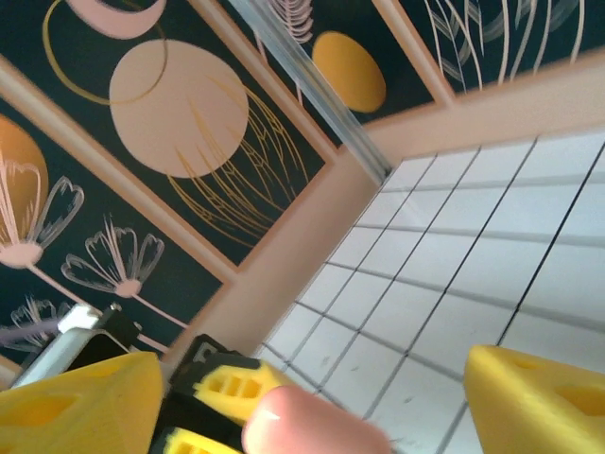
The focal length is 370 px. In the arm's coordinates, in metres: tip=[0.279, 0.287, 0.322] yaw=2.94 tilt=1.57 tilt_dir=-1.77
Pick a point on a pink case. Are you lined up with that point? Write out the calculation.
Pink case: at (318, 427)
Going straight down, the gripper lands: below the picture
Offset right in the picture ≈ -0.034 m
Offset up in the picture ≈ 0.027 m
Picture right, in the arm's axes = (cos(yaw), sin(yaw)) = (cos(2.94), sin(2.94)) = (-0.980, 0.200)
Picture up, in the arm's axes = (-sin(yaw), cos(yaw)) = (-0.200, -0.980)
Move = offset right × picture right + offset up × picture up = -0.034 × (-0.980, 0.200) + 0.027 × (-0.200, -0.980) = (0.028, -0.033) m
Target = tip + move = (0.279, 0.287) + (0.028, -0.033) = (0.307, 0.254) m
Length of the move = √(0.028² + (-0.033)²) = 0.043 m
Lined up (within 0.02 m)? 0.043 ≥ 0.02, so no
